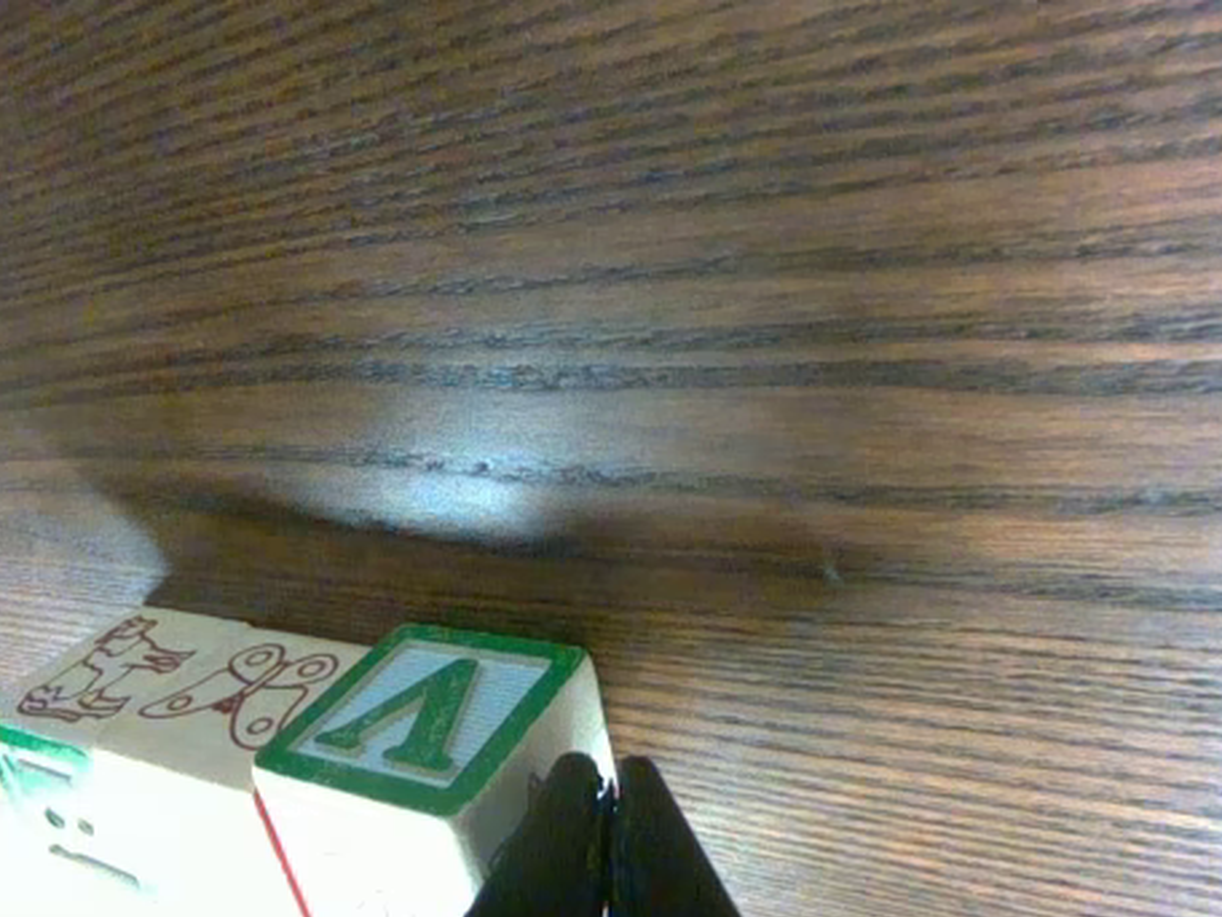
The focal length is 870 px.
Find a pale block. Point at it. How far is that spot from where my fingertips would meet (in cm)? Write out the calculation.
Where the fingertips would meet: at (598, 799), depth: about 9.5 cm
Pale block: at (403, 773), depth: about 9.0 cm
Forward = object depth - fingertip depth = 9.0 - 9.5 = -0.5 cm
Right of the fingertips: about -2.0 cm
Down from the fingertips: about -0.4 cm
Total distance = sqrt(forward^2 + right^2 + down^2) = sqrt((-0.5)^2 + (-2.0)^2 + (-0.4)^2) = 2.1 cm
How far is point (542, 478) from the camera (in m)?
0.099
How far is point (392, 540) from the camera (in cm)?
11.4
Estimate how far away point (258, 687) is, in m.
0.117
